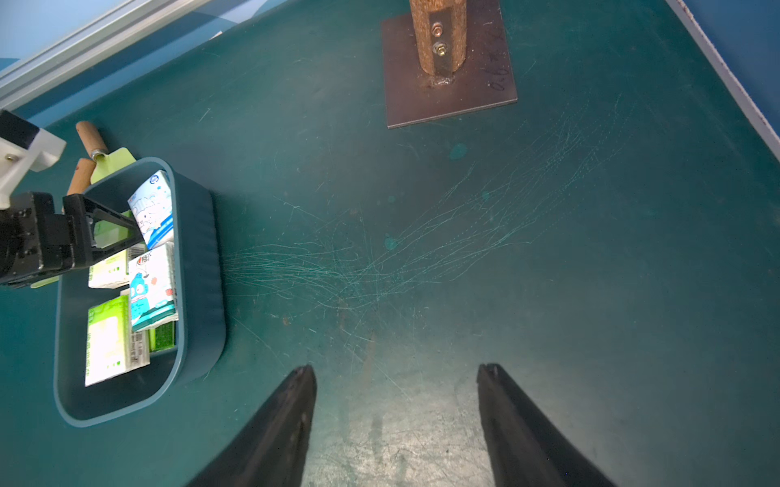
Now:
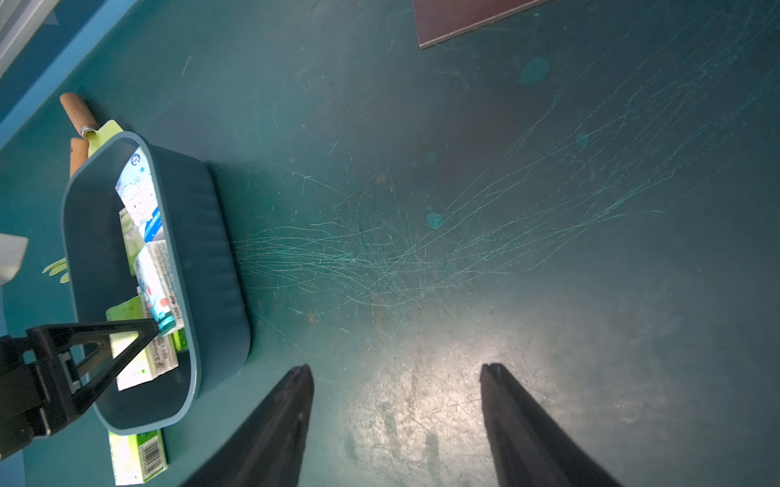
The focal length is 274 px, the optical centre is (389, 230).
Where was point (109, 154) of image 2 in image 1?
[130, 173]
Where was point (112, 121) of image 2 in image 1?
[124, 148]
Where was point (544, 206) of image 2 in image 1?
[463, 237]
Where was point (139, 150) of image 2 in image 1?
[159, 172]
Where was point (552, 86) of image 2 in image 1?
[468, 162]
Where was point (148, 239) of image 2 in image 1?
[151, 244]
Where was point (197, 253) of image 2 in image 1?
[194, 258]
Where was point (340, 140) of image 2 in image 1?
[324, 182]
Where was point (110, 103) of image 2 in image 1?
[123, 134]
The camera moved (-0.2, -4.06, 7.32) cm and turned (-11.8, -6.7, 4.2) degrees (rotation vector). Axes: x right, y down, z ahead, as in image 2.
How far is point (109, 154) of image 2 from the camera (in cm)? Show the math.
Same point in image 1: (130, 173)
Lens distortion: small
With the camera's turn undone = (130, 173) rotated by (11.8, 6.7, -4.2) degrees = (168, 137)
Parallax in x = 168 - 109 = 59 px
Pixels from centre = 168 - 389 = -221 px
Depth = (focal length * move right - pixels from centre * move ahead) / parallax = (274 * (-0.2) - (-221) * 7.32) / 59 = (-54.8 - (-1617.72)) / 59 = 1562.92 / 59 = 26.5 cm
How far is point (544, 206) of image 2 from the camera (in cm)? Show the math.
Same point in image 1: (463, 237)
Lens distortion: small
With the camera's turn undone = (463, 237) rotated by (11.8, 6.7, -4.2) degrees = (499, 172)
Parallax in x = 499 - 544 = -45 px
Pixels from centre = 499 - 389 = 110 px
Depth = (focal length * move right - pixels from centre * move ahead) / parallax = (274 * (-0.2) - 110 * 7.32) / (-45) = (-54.8 - 805.2) / (-45) = -860 / (-45) = 19.1 cm
